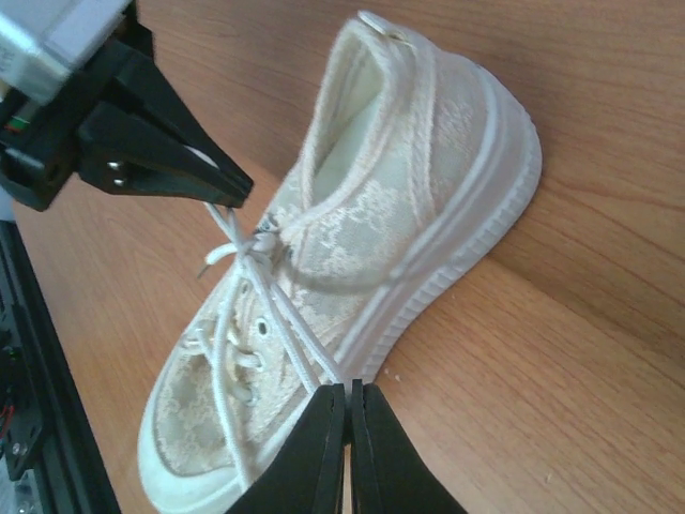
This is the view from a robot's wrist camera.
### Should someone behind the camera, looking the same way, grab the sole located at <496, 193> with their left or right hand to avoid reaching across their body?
right

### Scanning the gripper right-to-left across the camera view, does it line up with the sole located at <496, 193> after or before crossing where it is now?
before

